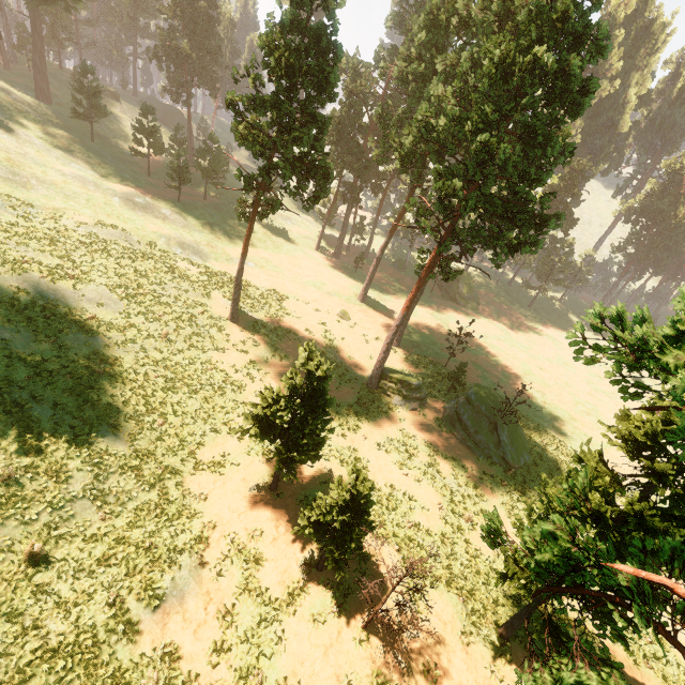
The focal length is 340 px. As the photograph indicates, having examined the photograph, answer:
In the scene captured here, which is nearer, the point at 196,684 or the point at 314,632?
the point at 196,684

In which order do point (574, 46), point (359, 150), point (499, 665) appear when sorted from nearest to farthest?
point (499, 665)
point (574, 46)
point (359, 150)

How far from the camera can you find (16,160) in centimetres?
3141

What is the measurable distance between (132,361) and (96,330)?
3086 mm

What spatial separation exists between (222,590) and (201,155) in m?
50.8

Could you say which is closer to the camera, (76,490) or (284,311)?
(76,490)

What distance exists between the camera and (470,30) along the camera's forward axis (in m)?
26.1

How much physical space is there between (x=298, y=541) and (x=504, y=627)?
33.0 feet

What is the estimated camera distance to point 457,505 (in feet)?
72.5

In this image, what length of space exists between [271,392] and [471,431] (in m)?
19.6

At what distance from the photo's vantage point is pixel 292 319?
3562 cm

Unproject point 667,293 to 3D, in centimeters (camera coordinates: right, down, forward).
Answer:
(7481, -1122, 7888)

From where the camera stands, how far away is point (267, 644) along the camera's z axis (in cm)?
1255

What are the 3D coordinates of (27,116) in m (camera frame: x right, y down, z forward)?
(-38.02, -27.30, 41.31)

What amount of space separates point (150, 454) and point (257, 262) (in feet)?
97.7

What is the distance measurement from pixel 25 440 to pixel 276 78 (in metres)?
22.3

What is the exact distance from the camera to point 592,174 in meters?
67.9

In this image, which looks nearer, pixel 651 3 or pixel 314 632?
pixel 314 632

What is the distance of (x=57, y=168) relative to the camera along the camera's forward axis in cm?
3425

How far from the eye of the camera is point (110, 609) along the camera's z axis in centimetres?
1173

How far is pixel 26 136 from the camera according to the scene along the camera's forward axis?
35.7m

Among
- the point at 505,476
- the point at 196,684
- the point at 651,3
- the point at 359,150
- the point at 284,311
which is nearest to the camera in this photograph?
the point at 196,684

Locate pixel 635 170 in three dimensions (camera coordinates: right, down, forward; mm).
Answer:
(62179, -36489, 72750)
